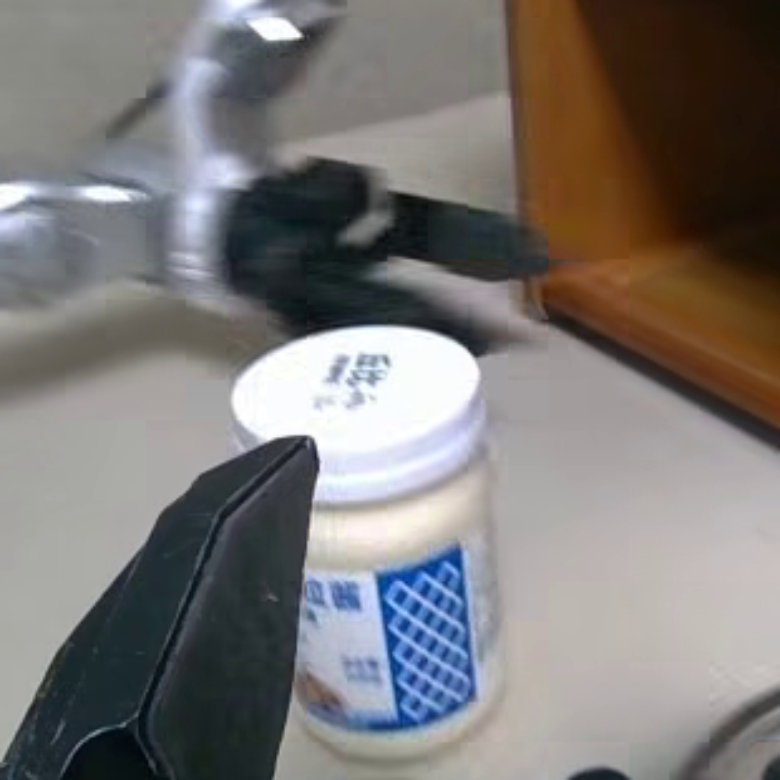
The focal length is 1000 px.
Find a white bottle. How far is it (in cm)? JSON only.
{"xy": [398, 668], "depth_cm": 21.0}
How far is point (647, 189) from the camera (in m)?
0.431
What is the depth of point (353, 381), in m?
0.214
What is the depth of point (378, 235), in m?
0.371
